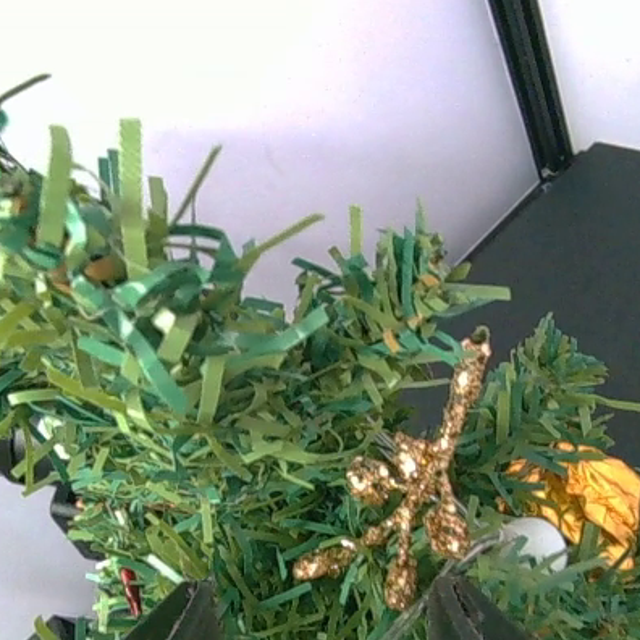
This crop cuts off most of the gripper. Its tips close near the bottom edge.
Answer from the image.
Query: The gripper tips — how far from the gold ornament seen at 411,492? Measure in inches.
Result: 1.1 inches
